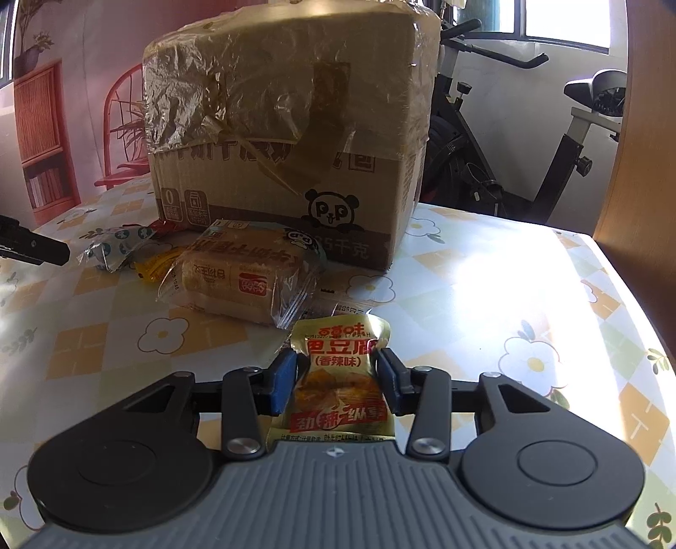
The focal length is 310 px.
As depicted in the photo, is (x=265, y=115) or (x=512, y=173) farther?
(x=512, y=173)

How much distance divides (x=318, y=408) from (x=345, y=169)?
0.177 meters

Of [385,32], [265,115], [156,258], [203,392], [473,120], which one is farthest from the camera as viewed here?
[473,120]

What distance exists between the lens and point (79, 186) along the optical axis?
2.321 feet

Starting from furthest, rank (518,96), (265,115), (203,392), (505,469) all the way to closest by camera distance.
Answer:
(518,96)
(265,115)
(203,392)
(505,469)

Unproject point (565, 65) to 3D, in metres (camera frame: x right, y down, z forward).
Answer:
(0.800, -0.740, 0.674)

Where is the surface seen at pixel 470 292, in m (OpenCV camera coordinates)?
(0.112, 0.011, 0.245)

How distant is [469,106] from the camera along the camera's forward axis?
3.863 ft

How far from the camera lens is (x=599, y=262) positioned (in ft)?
0.987

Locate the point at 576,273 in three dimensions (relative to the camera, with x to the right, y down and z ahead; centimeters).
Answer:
(27.0, -0.5, 27.6)

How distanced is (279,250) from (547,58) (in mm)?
1154

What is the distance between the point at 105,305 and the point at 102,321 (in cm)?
2.1

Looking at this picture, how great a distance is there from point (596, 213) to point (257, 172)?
1081mm

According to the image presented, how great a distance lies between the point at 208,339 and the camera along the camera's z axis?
0.646 feet

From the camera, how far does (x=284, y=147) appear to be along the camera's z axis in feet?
0.781

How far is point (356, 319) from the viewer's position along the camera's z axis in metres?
0.152

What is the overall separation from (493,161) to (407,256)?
1167mm

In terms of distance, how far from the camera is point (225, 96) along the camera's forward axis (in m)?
0.228

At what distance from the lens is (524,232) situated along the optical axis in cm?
37.2

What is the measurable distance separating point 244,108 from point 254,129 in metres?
0.021

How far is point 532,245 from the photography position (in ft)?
1.093

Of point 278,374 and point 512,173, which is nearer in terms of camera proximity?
point 278,374

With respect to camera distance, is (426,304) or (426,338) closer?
(426,338)
